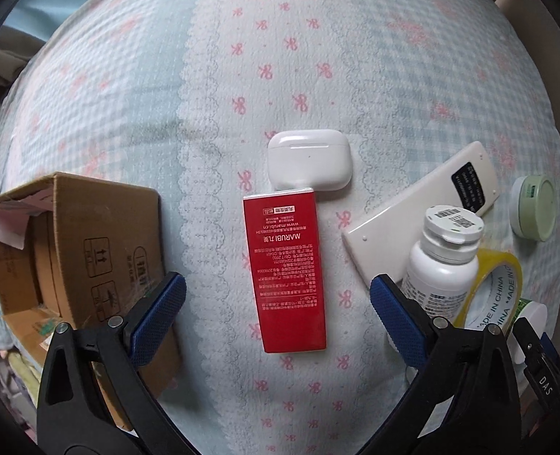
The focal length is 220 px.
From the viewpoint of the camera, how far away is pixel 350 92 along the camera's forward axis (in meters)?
0.14

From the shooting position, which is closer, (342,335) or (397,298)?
(397,298)

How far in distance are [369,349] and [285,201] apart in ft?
0.47

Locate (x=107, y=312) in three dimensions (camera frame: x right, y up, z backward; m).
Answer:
(-0.100, -0.052, -0.095)

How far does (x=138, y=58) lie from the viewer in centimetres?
15.5

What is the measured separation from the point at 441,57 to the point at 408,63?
2.07 inches

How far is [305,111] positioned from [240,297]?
0.493 feet

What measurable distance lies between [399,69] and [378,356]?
0.823ft

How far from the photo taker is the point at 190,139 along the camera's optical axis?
0.16m

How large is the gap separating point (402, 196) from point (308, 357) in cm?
14.6

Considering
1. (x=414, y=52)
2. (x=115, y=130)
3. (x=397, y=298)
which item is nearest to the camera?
(x=397, y=298)

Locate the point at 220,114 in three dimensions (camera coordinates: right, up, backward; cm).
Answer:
(-4.7, 8.8, -15.5)

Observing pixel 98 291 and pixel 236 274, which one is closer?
pixel 98 291

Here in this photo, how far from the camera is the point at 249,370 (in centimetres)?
16.8

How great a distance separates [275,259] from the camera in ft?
0.41

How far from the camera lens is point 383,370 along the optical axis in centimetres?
15.8

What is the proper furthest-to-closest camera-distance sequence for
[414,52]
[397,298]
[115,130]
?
[115,130]
[414,52]
[397,298]

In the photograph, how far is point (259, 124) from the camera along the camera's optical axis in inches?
6.06

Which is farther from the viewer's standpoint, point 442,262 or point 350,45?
point 350,45

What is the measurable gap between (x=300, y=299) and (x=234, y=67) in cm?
18.4

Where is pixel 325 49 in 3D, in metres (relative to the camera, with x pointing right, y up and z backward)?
(0.039, 0.149, -0.142)

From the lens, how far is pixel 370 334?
0.16 meters

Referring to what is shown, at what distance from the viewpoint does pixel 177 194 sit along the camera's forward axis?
165 mm
